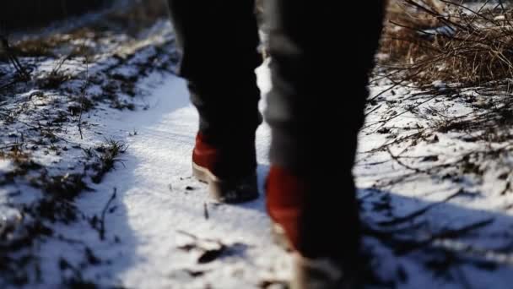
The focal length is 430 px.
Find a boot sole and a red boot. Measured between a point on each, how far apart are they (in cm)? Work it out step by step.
Boot sole: at (225, 187), depth ≈ 73.3 cm
Red boot: at (226, 170), depth ≈ 72.2 cm
Difference across the image ≈ 3.0 cm
Depth difference = 73.3 − 72.2 = 1.1 cm
Straight-line distance = √(difference across the image² + depth difference²) = √(3.0² + 1.1²) = 3.2 cm
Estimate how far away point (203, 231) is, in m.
0.677
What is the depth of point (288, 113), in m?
0.532
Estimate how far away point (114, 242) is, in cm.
66.8
